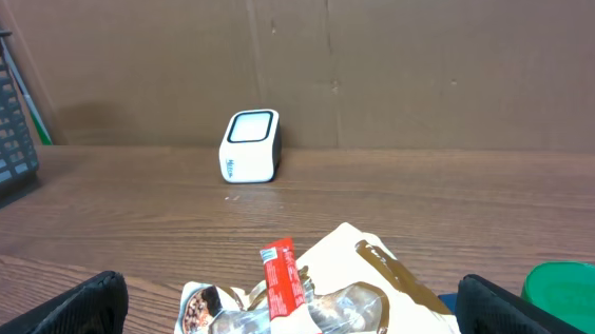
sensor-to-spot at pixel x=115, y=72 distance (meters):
0.758
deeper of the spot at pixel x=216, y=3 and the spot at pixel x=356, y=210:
spot at pixel x=216, y=3
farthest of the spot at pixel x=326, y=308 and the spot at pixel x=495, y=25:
spot at pixel x=495, y=25
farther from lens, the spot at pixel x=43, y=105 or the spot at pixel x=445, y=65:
spot at pixel x=43, y=105
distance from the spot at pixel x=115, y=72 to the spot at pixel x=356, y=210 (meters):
0.634
